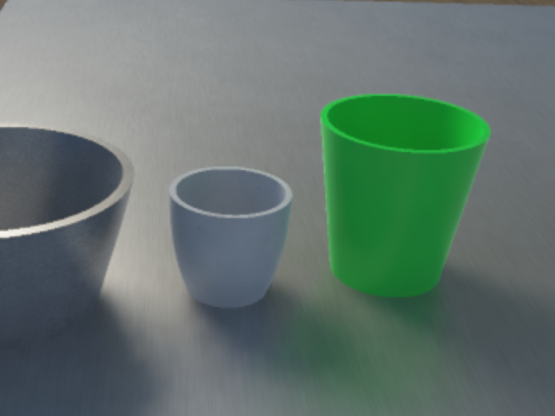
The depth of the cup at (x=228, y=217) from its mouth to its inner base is 4.7 centimetres.
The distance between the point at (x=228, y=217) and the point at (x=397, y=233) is 7.8 centimetres.
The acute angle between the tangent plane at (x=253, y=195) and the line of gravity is 3°.
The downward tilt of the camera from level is 25°.
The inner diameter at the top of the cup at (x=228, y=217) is 4.9 centimetres.
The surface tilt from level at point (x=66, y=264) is 75°.
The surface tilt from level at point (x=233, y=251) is 85°.
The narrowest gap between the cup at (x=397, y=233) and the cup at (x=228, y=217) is 1.9 centimetres.
